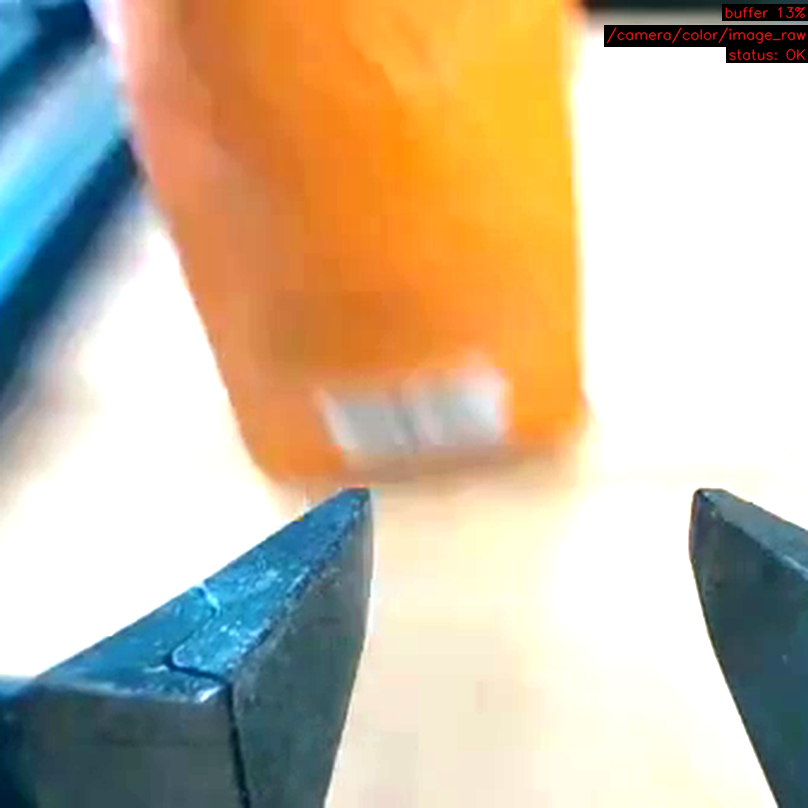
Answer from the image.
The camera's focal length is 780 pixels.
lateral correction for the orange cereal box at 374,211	Left.
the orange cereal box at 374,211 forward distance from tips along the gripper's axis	0.012 metres.
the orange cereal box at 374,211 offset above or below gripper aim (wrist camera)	Up: 0.041 metres.
